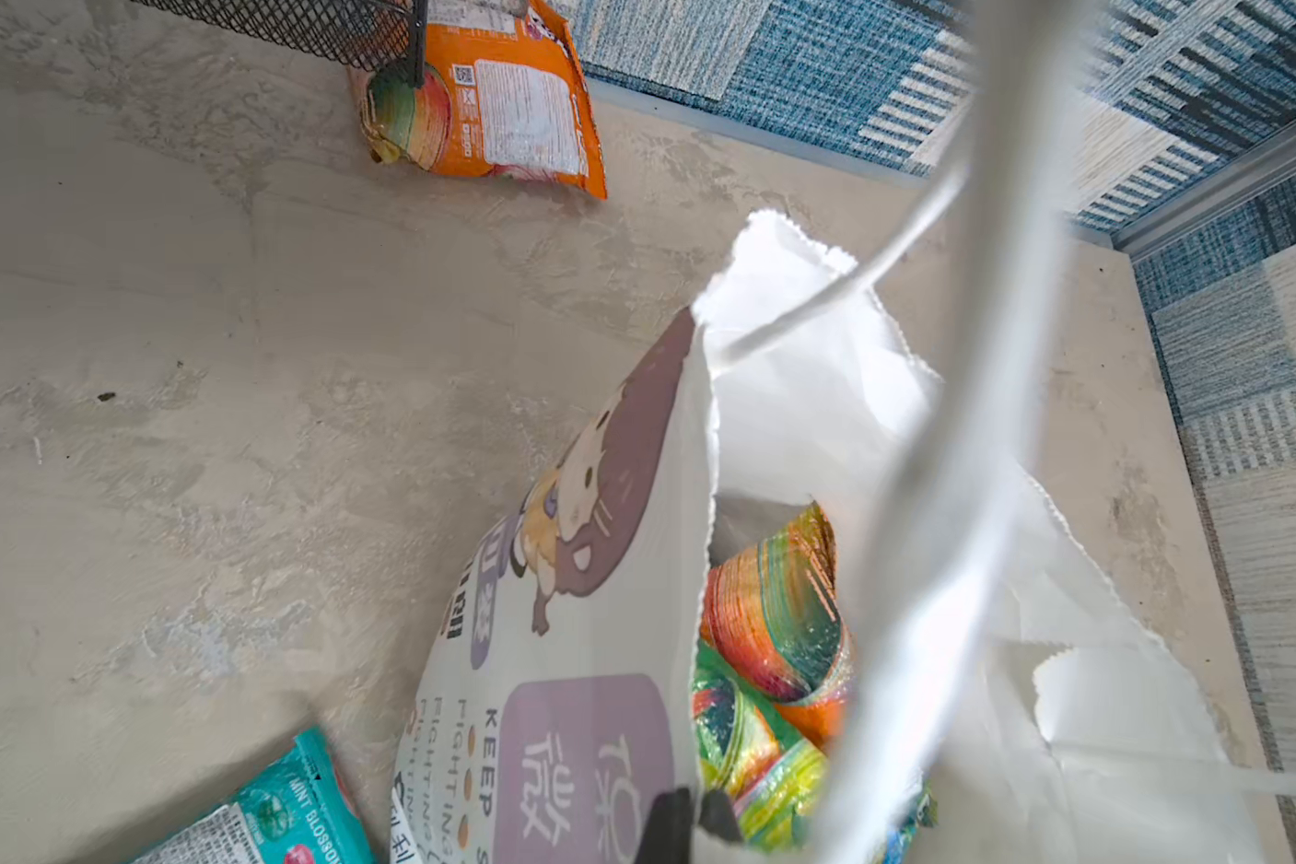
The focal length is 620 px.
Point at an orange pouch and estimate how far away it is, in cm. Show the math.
Position in the image: (495, 117)
Endpoints: (358, 103), (587, 97)
Apparent size = √((587 - 358)² + (103 - 97)²) = 229 px
Actual size ≈ 14.2 cm
Distance from the camera = focal length · actual size / apparent size = 620 · 14.2 / 229 = 38.4 cm
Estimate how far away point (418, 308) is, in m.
0.36
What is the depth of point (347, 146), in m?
0.37
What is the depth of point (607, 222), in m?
0.43
